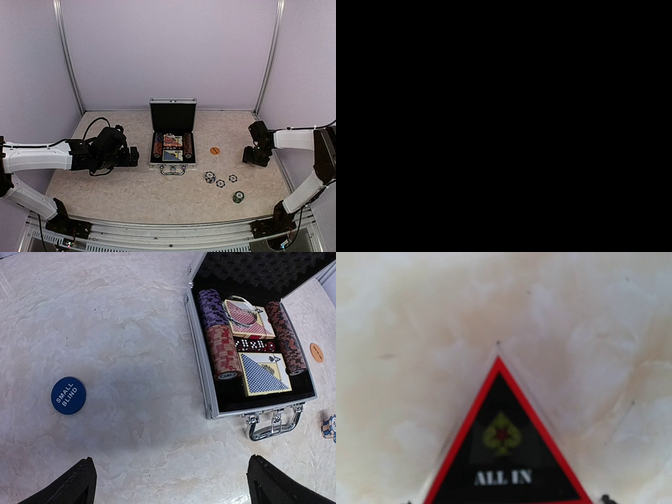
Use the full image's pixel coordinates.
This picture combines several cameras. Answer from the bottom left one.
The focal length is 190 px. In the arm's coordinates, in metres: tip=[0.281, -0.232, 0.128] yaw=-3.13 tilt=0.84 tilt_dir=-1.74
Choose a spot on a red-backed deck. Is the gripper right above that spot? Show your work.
Red-backed deck: at (246, 318)
Where the gripper would land: (151, 458)
Offset right in the image ≈ 0.144 m
Offset up in the image ≈ 0.195 m
Image right, in the arm's axes = (cos(yaw), sin(yaw)) = (cos(-3.13), sin(-3.13)) = (-1.000, -0.012)
Image up, in the arm's axes = (-sin(yaw), cos(yaw)) = (0.012, -1.000)
Move = offset right · image right + offset up · image up = 0.144 · (-1.000, -0.012) + 0.195 · (0.012, -1.000) = (-0.142, -0.197) m
New position = tip + move = (0.281, -0.232) + (-0.142, -0.197) = (0.139, -0.429) m
Distance to move = √((-0.142)² + (-0.197)²) = 0.243 m
Lined up (within 0.02 m)? 0.243 ≥ 0.02, so no
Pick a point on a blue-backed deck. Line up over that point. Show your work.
Blue-backed deck: at (264, 373)
Where the gripper would land: (151, 458)
Offset right in the image ≈ 0.158 m
Offset up in the image ≈ 0.104 m
Image right, in the arm's axes = (cos(yaw), sin(yaw)) = (cos(-3.13), sin(-3.13)) = (-1.000, -0.012)
Image up, in the arm's axes = (-sin(yaw), cos(yaw)) = (0.012, -1.000)
Move = offset right · image right + offset up · image up = 0.158 · (-1.000, -0.012) + 0.104 · (0.012, -1.000) = (-0.157, -0.106) m
New position = tip + move = (0.281, -0.232) + (-0.157, -0.106) = (0.124, -0.338) m
Distance to move = √((-0.157)² + (-0.106)²) = 0.189 m
Already lined up (within 0.02 m)? 0.189 ≥ 0.02, so no
